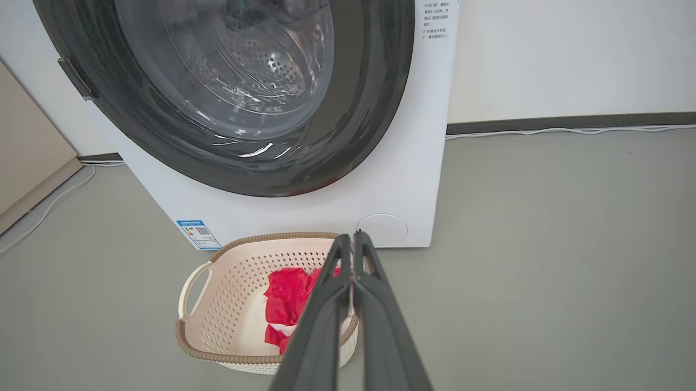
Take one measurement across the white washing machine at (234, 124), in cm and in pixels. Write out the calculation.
Physical size: about 57.3 cm
Endpoints: (99, 124), (446, 124)
Size in the image = 446 - 99 = 347 px
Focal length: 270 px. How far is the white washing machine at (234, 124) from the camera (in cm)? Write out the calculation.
Distance = focal length * physical size / size in the image = 270 * 57.3 / 347 = 44.6 cm
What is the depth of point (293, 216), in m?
0.57
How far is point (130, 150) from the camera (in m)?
0.49
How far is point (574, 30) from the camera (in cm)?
64.0
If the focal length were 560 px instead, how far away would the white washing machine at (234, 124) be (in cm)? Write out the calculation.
Distance = focal length * physical size / size in the image = 560 * 57.3 / 347 = 92.5 cm
